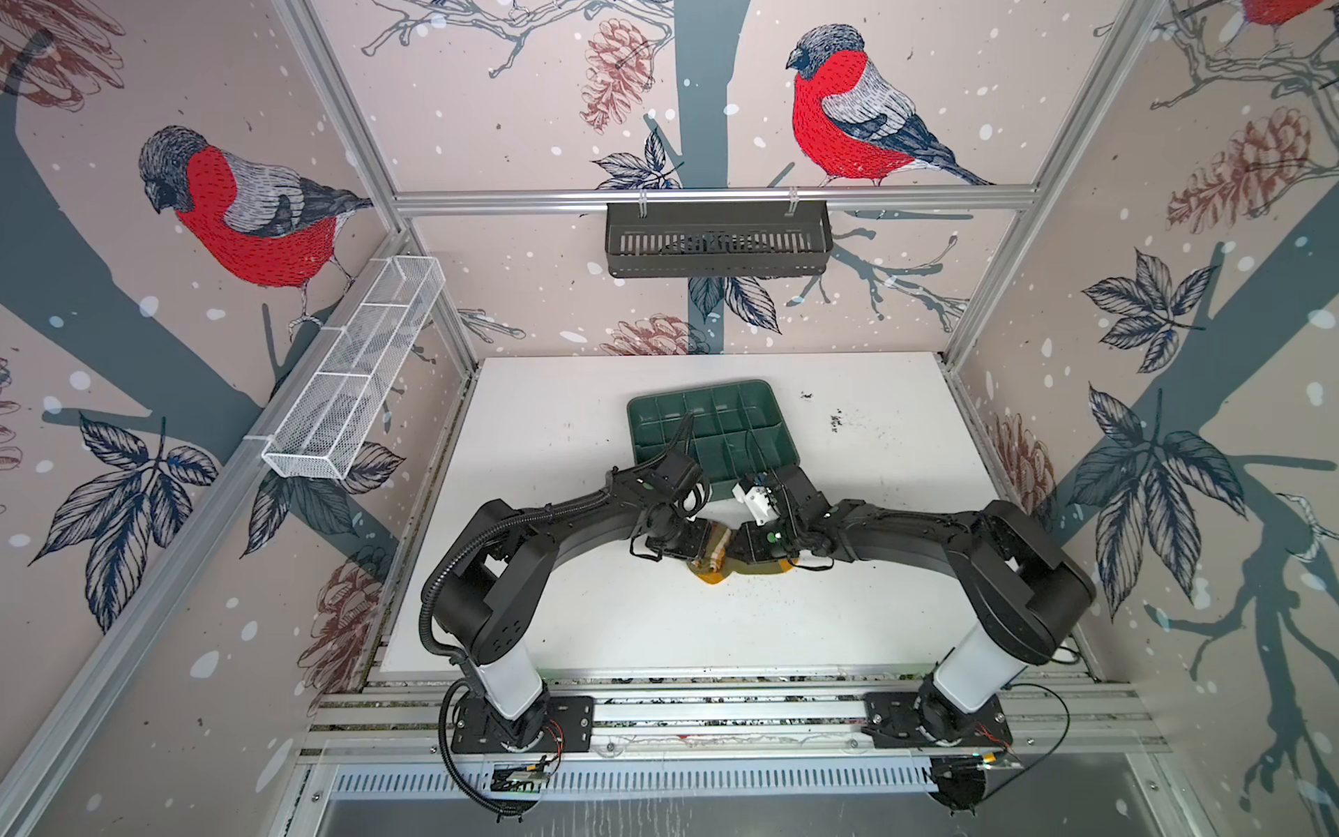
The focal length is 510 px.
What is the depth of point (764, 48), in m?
0.80
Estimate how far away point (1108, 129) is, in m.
0.83
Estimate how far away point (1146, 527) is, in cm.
73.3
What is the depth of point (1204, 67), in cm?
64.4
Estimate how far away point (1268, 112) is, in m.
0.57
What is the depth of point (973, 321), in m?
1.17
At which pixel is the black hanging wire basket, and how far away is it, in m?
(641, 240), 0.952 m
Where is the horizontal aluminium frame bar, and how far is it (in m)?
(946, 198), 0.932 m
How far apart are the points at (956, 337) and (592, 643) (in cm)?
104.1
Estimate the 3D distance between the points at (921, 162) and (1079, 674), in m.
0.90
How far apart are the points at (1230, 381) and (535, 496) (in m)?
1.04
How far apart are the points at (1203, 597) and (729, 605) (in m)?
0.64
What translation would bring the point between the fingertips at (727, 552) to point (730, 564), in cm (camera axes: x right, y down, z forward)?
0.3, 1.7, -1.6
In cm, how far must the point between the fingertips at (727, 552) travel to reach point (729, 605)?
8.8
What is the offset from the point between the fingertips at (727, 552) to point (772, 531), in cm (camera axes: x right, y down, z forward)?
6.1, -6.2, -10.1
